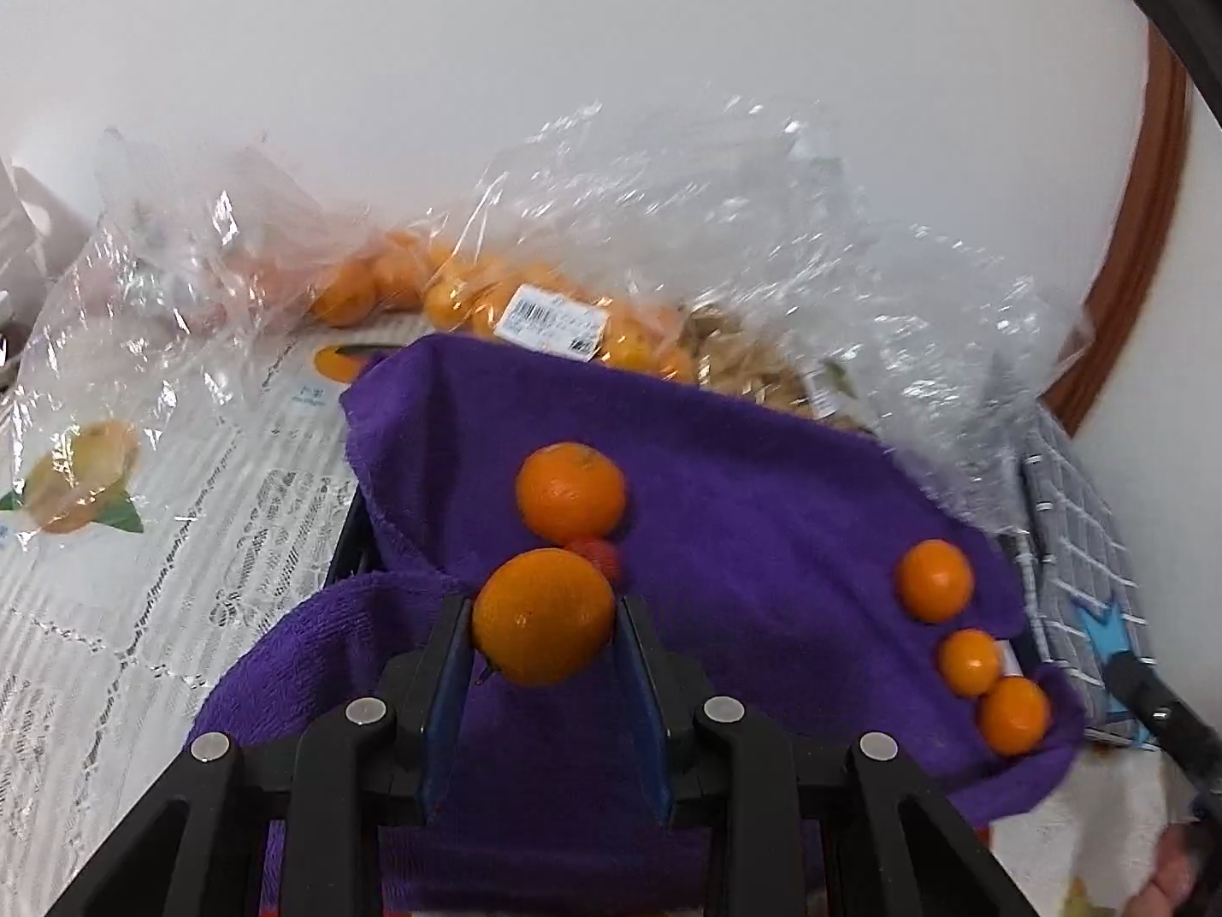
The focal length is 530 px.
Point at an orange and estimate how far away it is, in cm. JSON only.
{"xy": [543, 610], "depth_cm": 11.2}
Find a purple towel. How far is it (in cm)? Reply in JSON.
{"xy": [766, 533], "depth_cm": 23.4}
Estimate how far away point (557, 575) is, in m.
0.12
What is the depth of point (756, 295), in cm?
31.3
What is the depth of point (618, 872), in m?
0.09
